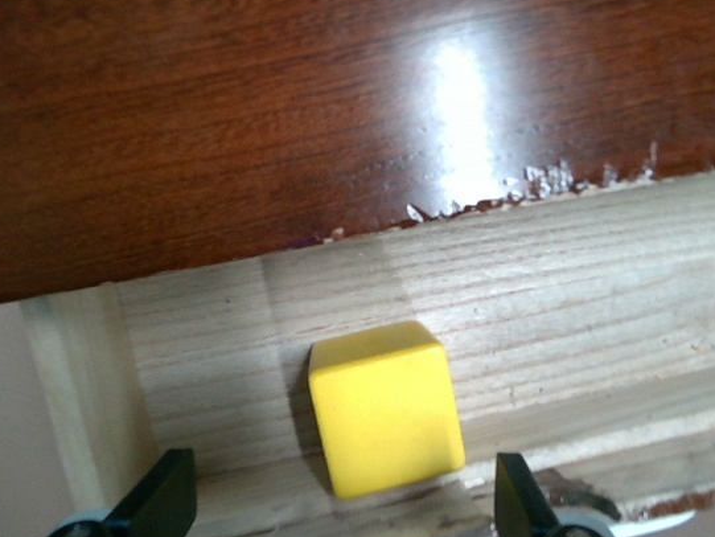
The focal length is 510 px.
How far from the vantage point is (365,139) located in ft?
0.43

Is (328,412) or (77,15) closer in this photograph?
(77,15)

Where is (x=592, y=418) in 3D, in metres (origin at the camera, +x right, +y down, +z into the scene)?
(0.101, 0.064, 0.212)

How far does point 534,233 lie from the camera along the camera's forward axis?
22.7 cm

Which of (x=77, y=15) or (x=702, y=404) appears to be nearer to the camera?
(x=77, y=15)

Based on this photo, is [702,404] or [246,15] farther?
[702,404]

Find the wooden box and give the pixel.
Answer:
(290,105)

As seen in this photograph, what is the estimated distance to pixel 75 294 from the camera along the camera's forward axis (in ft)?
0.59

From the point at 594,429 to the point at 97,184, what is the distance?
199 mm

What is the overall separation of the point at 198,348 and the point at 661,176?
0.613ft

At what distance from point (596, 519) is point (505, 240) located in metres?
0.12

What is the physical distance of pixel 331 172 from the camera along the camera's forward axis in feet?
0.43

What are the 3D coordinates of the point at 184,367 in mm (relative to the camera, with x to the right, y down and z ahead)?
(-75, 43, 225)

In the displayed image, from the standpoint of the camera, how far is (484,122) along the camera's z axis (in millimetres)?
133

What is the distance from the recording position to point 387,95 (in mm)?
131

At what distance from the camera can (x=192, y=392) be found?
22.4cm

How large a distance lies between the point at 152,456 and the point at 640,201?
0.24 metres

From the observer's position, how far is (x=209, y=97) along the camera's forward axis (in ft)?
0.43
